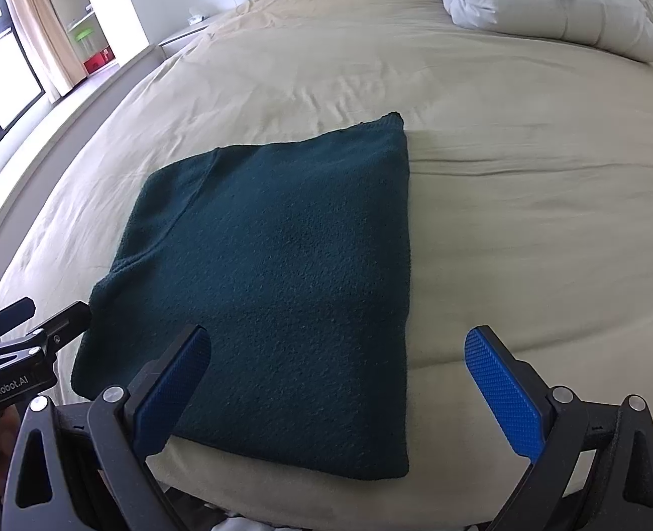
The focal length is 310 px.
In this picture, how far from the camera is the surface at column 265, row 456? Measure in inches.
Maybe 5.9 inches.

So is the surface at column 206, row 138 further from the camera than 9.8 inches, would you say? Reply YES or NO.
YES.

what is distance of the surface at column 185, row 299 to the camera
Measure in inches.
Depth: 8.2 inches.

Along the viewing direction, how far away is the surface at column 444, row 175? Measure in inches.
About 10.5 inches from the camera.

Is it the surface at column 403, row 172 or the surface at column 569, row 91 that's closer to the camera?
The surface at column 403, row 172, by the look of it.

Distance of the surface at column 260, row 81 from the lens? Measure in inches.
Depth: 17.3 inches.

